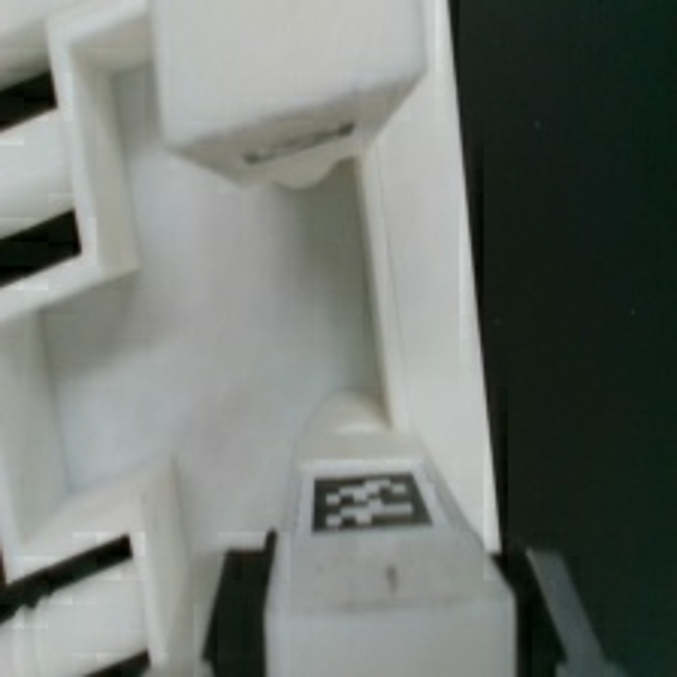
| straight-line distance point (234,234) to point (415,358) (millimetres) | 57 |
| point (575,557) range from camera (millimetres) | 156 |
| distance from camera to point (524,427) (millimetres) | 151 |
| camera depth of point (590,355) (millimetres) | 150 |
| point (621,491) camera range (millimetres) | 155 |
